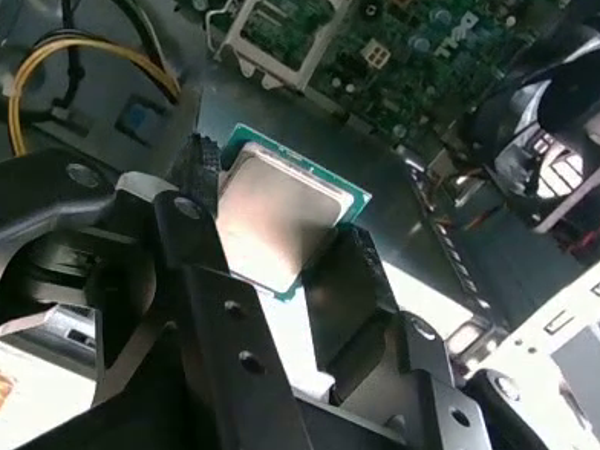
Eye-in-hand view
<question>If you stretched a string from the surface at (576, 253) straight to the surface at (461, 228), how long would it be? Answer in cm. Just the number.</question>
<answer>7.2</answer>
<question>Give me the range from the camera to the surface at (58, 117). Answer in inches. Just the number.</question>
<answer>13.4</answer>
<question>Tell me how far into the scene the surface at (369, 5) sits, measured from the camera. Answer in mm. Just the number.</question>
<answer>321</answer>
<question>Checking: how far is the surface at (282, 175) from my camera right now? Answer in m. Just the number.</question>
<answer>0.145</answer>
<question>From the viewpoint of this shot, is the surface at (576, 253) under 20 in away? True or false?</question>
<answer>True.</answer>
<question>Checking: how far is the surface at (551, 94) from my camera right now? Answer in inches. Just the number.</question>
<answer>10.3</answer>
